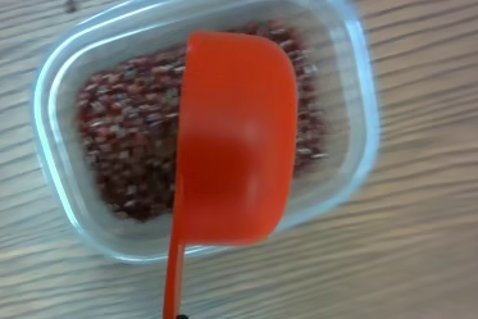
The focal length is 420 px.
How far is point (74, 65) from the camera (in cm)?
18.5
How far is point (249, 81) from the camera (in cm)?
10.0
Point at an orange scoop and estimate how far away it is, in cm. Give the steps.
Position in the image: (239, 95)
Endpoints: (175, 192), (286, 201)
Span in pixels = √((286 − 175)² + (201 − 192)²) = 111 px
Actual span ≈ 2.8 cm
Distance from the camera = focal length × actual span / span in pixels = 420 × 2.8 / 111 = 10.6 cm
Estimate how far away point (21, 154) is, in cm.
25.5
